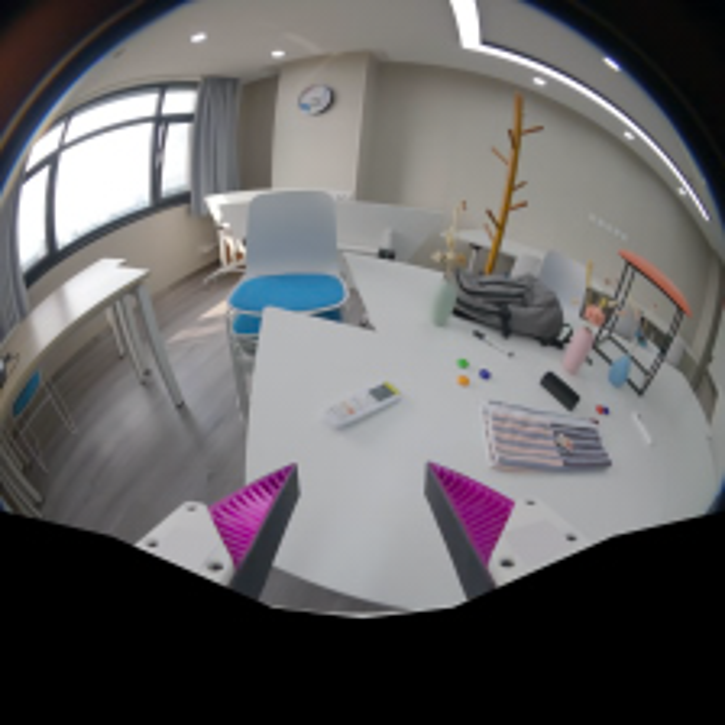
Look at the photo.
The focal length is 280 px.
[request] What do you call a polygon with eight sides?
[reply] A polygon with eight sides is called an octagon.
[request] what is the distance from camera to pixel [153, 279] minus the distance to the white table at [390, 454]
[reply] approx. 1704mm
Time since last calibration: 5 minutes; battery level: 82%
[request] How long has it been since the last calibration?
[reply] 5 minutes
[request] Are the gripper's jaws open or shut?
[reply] Open
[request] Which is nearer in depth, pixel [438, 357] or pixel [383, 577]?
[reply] pixel [383, 577]
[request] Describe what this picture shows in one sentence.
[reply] A wide-angle view of a bright room shows a gripper with magenta inserts in front of a white table scattered with small items, including a white remote control, a grey backpack and a striped cloth.
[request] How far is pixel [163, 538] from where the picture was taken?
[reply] approx. 65mm
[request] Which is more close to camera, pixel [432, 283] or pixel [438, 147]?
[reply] pixel [432, 283]
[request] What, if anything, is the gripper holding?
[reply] The gripper isn't holding anything.
